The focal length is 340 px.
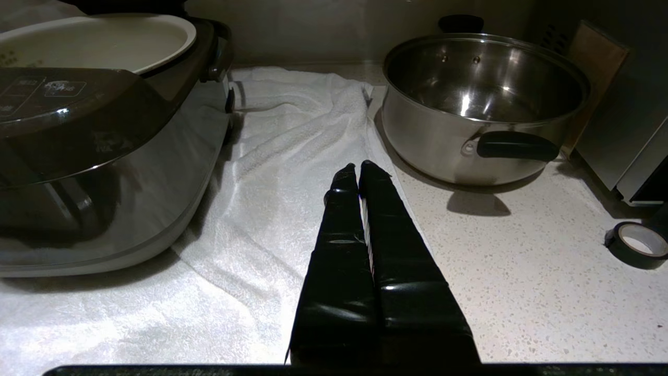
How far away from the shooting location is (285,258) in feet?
1.16

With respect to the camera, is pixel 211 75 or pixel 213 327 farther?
pixel 211 75

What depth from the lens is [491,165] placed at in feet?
1.24

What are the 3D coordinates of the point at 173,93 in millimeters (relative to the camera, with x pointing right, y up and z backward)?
(-143, 84, -290)

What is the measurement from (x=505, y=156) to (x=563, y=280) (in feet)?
0.48

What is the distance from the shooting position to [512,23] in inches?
22.24

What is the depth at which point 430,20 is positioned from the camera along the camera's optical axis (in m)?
0.57

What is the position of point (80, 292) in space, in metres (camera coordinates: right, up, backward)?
(-0.251, -0.099, -0.324)

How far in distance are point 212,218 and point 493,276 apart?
1.020ft

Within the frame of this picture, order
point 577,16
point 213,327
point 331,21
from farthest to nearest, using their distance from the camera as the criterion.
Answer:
1. point 331,21
2. point 577,16
3. point 213,327

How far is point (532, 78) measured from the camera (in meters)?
0.47

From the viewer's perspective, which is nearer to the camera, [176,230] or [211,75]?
[176,230]

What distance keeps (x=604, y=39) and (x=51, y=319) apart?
0.65 metres

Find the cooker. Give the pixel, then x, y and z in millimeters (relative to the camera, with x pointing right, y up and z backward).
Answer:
[105,157], at (-165, 23, -235)

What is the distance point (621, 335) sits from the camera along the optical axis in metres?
0.30

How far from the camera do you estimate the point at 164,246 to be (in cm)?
32.8

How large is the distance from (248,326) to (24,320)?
20.8 centimetres

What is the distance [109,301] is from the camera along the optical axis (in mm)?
318
